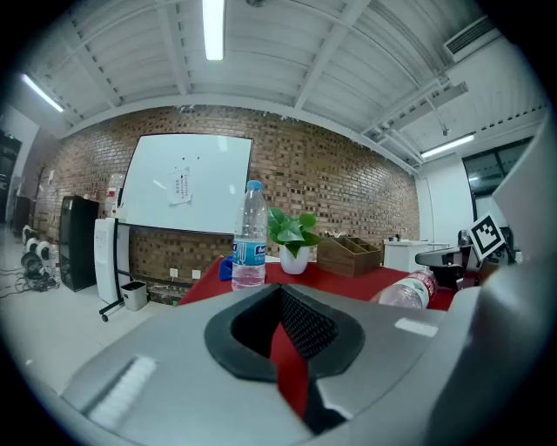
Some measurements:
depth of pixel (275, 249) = 1.42 m
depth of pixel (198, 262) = 1.22 m
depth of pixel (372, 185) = 1.96 m
